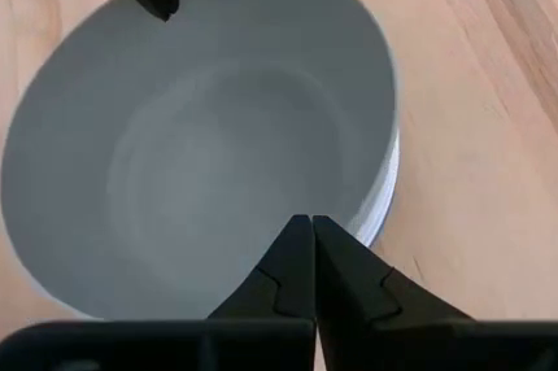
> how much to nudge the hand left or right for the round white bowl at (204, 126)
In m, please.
left by 0.051 m
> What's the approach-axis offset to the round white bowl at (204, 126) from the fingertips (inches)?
5.1 in
